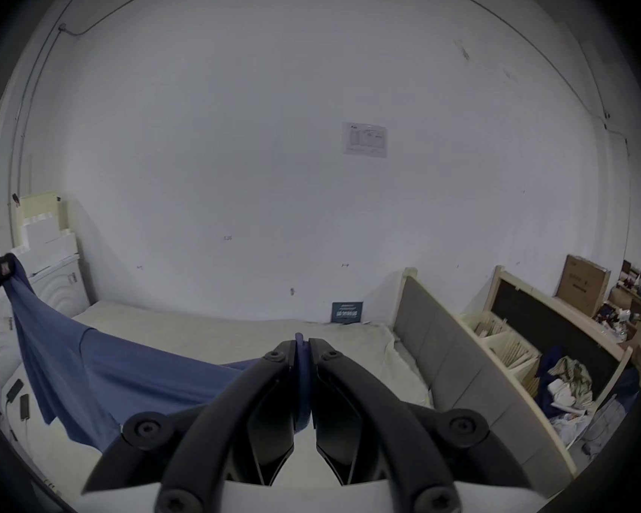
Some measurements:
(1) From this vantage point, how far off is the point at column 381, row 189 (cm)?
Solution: 99.8 cm or so.
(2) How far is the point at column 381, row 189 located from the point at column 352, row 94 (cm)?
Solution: Straight line: 50.3 cm.
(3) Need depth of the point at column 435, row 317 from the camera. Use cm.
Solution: Maybe 73.0 cm.
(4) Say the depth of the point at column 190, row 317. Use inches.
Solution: 41.4 in, roughly.
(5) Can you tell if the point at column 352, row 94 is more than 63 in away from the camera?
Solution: No
